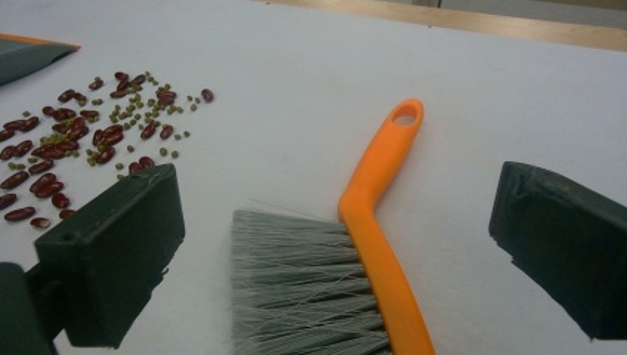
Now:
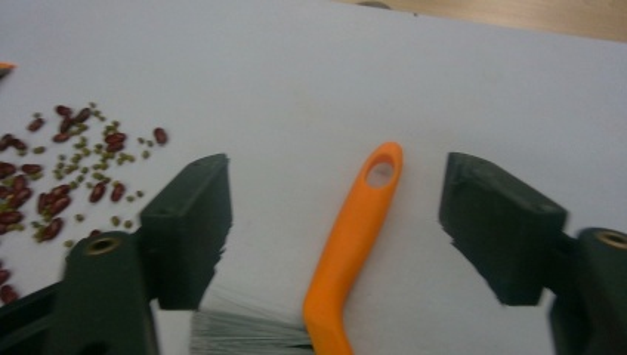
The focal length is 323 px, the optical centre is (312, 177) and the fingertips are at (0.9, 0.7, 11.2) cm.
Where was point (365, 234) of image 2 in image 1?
[394, 157]
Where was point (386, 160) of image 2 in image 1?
[409, 112]
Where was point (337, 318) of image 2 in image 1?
[372, 214]
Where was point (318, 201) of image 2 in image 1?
[348, 142]
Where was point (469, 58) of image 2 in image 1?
[479, 55]
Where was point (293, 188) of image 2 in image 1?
[324, 134]
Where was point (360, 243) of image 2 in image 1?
[389, 163]
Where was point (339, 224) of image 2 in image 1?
[369, 150]
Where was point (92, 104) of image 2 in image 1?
[147, 72]
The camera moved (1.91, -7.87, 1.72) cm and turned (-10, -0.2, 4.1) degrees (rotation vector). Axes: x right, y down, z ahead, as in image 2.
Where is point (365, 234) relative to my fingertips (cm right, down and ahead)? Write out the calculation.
In image 1: (394, 157)
Lens distortion: small
Corrected for the turn = (394, 157) rotated by (10, 0.2, -4.1) degrees = (394, 93)
Disparity in y = 93 - 234 = -141 px
Pixels from centre = 93 - 177 = -84 px
Depth = (focal length * move down - pixels from centre * move ahead) / disparity = (323 * (-7.87) - (-84) * 1.72) / (-141) = (-2542.01 - (-144.48)) / (-141) = -2397.53 / (-141) = 17.0 cm
Right of the camera = (x - centre x) * depth / focal length = (365 - 312) * 17.0 / 323 = 2.8 cm
Down from the camera = (y - centre y) * depth / focal length = (234 - 177) * 17.0 / 323 = 3.0 cm
Offset = (right, down, depth) - fingertips = (2.8, 3.0, 17.0) - (0.9, 0.7, 11.2) = (1.9, 2.3, 5.8) cm
Between the fingers? no
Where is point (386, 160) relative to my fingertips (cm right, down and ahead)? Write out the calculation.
In image 1: (409, 112)
Lens distortion: small
Corrected for the turn = (409, 112) rotated by (10, 0.2, -4.1) degrees = (408, 43)
Disparity in y = 43 - 160 = -117 px
Pixels from centre = 43 - 177 = -134 px
Depth = (focal length * move down - pixels from centre * move ahead) / disparity = (323 * (-7.87) - (-134) * 1.72) / (-117) = (-2542.01 - (-230.48)) / (-117) = -2311.53 / (-117) = 19.8 cm
Right of the camera = (x - centre x) * depth / focal length = (386 - 312) * 19.8 / 323 = 4.5 cm
Down from the camera = (y - centre y) * depth / focal length = (160 - 177) * 19.8 / 323 = -1.0 cm
Offset = (right, down, depth) - fingertips = (4.5, -1.0, 19.8) - (0.9, 0.7, 11.2) = (3.6, -1.7, 8.6) cm
Between the fingers? no
